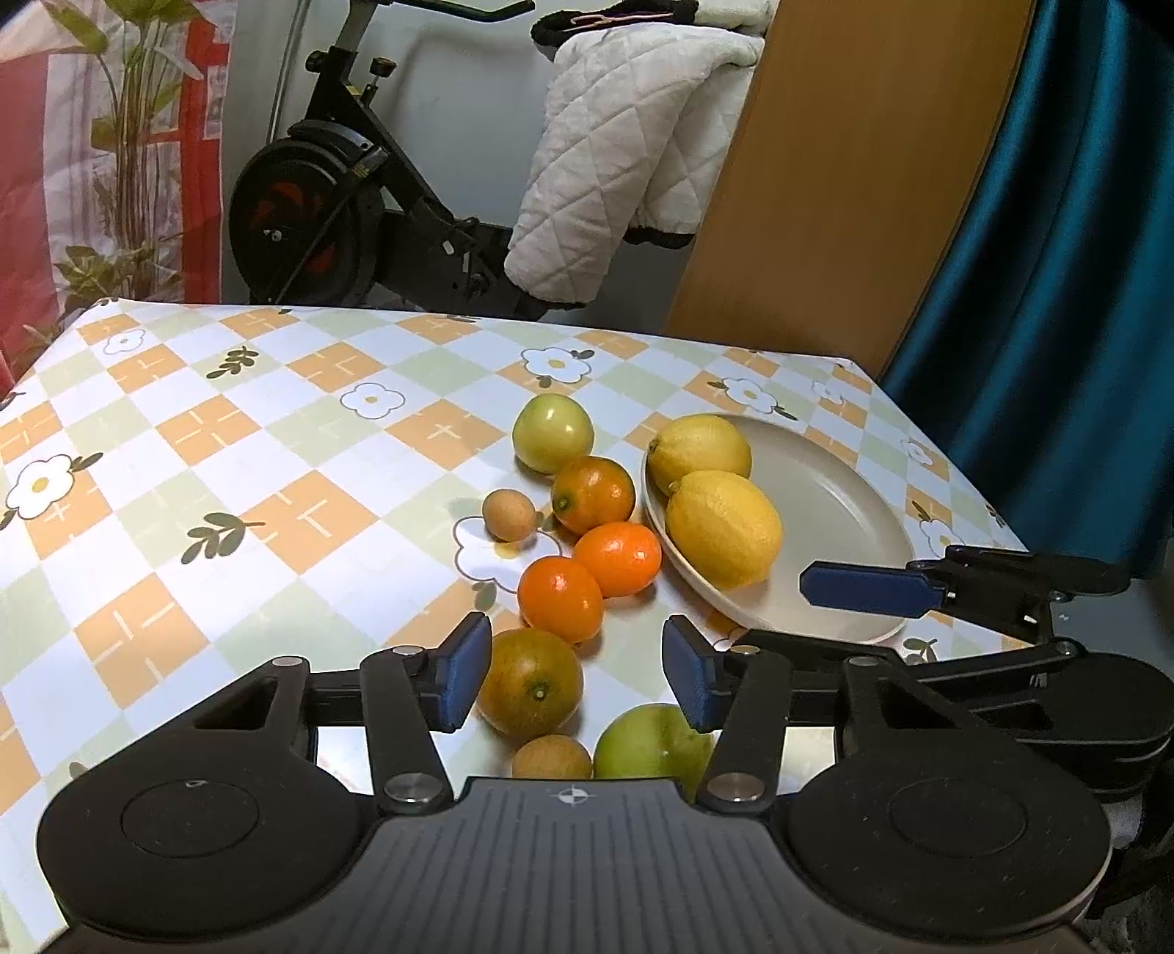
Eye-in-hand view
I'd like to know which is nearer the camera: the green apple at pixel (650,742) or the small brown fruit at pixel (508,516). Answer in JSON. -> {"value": "green apple"}
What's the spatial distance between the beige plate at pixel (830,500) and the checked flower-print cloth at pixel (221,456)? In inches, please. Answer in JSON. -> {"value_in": 15.7}
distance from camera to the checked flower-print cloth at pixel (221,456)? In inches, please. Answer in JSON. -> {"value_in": 10.6}
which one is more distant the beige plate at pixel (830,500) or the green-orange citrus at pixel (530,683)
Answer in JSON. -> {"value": "beige plate"}
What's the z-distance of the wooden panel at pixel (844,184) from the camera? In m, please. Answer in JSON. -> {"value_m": 0.524}
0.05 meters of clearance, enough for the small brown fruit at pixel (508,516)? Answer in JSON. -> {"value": true}
